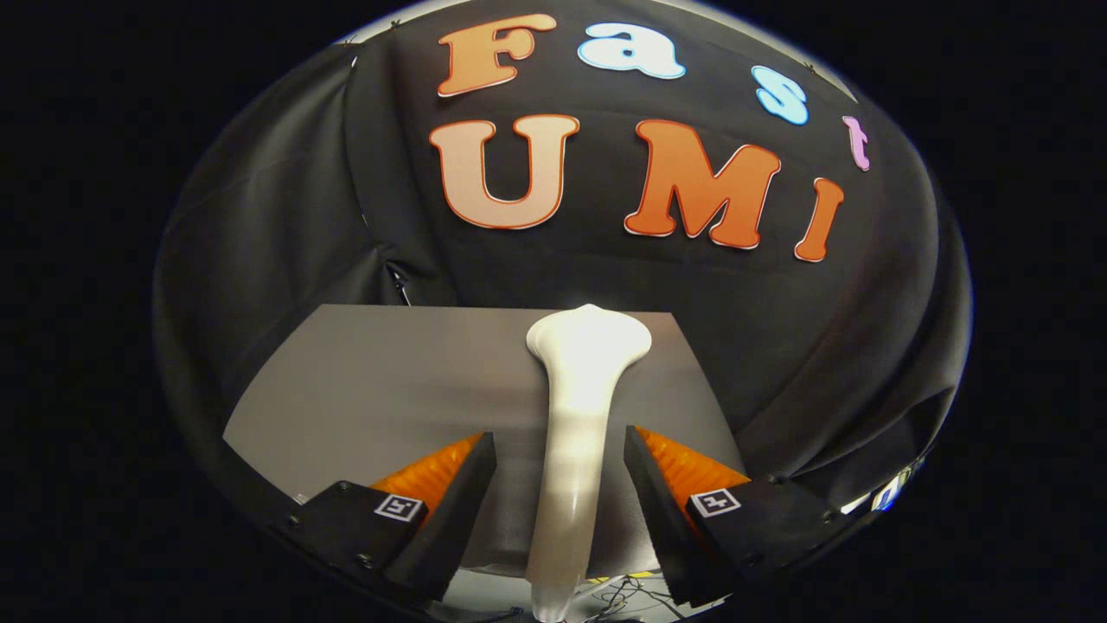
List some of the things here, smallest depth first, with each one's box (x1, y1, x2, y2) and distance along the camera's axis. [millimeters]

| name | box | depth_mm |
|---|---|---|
| orange letter | [624, 119, 780, 249] | 468 |
| orange letter | [430, 114, 579, 229] | 488 |

